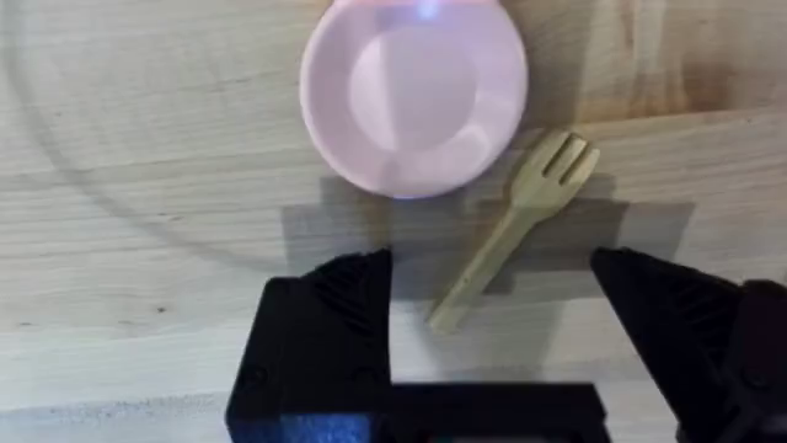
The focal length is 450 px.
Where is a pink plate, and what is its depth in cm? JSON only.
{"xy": [413, 69], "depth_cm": 15.7}
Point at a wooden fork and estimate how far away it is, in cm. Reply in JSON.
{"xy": [553, 174], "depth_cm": 18.6}
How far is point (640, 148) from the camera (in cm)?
18.3
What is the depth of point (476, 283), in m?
0.21
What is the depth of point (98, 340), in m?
0.23
